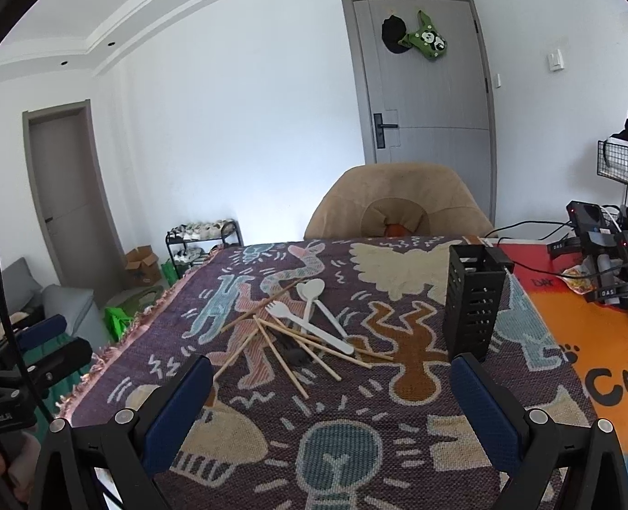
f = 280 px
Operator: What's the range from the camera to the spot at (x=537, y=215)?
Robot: roughly 103.0 centimeters
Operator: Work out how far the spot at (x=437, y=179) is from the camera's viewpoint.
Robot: roughly 75.0 centimeters
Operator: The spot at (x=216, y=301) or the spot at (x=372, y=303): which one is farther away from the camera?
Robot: the spot at (x=216, y=301)
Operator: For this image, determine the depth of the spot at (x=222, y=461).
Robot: roughly 21.4 centimeters
